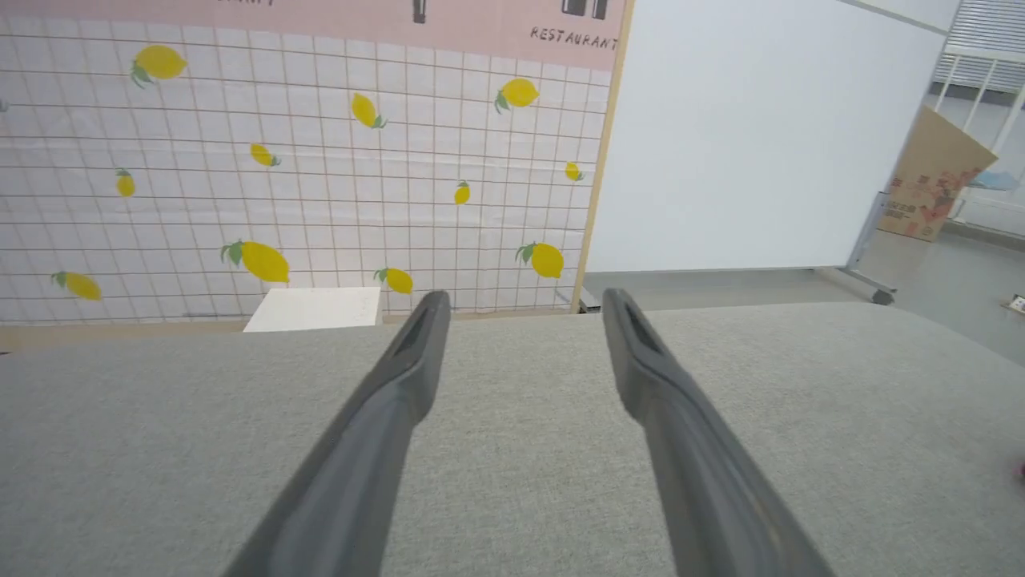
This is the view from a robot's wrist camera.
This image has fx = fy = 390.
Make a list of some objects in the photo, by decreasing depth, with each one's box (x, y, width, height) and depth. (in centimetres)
- brown cardboard box: [878, 107, 119, 134], 183.7 cm
- white whiteboard: [587, 0, 358, 272], 106.8 cm
- white box: [243, 287, 138, 46], 77.3 cm
- lemon print partition: [0, 0, 622, 325], 67.4 cm

